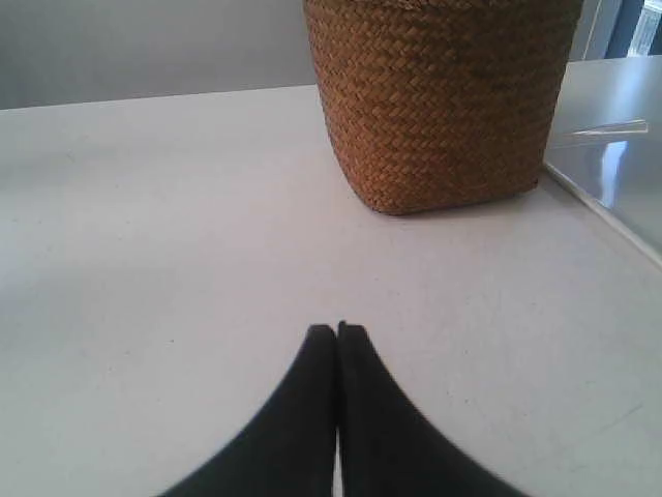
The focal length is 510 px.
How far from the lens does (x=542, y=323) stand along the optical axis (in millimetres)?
336

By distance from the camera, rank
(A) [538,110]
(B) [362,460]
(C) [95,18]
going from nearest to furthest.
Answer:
(B) [362,460] → (A) [538,110] → (C) [95,18]

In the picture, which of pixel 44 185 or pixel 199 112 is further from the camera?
pixel 199 112

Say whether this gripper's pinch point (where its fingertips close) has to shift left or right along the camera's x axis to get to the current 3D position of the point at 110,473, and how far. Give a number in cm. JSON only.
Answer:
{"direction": "left", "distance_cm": 11.0}

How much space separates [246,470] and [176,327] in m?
0.289

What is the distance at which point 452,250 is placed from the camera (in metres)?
0.404

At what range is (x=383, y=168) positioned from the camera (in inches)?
16.14

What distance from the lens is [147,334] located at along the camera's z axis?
1.086 feet

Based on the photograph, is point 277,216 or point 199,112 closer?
point 277,216

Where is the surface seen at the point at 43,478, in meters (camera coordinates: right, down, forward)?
(-0.140, 0.124, 0.252)

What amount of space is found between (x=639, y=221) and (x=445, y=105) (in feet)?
0.667

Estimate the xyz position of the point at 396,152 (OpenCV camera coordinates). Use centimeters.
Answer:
(5.2, -5.7, 39.6)

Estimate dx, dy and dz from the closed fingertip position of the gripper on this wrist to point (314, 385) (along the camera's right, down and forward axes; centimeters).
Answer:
(-0.4, -0.4, -3.2)

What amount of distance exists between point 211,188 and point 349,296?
0.651 ft

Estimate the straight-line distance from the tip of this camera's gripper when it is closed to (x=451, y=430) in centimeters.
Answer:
18.1

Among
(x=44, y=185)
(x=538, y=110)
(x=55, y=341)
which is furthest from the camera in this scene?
(x=44, y=185)

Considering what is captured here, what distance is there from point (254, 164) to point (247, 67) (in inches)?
18.19

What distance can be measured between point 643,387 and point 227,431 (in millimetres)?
235

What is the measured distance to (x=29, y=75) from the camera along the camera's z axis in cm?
82.7

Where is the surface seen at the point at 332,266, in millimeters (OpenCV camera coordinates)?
(2, 31, 387)

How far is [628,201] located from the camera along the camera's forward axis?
1.489 feet

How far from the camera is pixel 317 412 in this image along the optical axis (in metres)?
0.080

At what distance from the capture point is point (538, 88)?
1.255ft

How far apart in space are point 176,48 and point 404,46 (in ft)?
2.109

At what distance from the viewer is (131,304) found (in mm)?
354

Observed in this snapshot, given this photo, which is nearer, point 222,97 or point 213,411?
point 213,411

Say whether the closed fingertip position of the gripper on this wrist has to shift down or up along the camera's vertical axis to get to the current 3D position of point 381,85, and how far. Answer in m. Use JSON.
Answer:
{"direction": "up", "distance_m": 0.132}
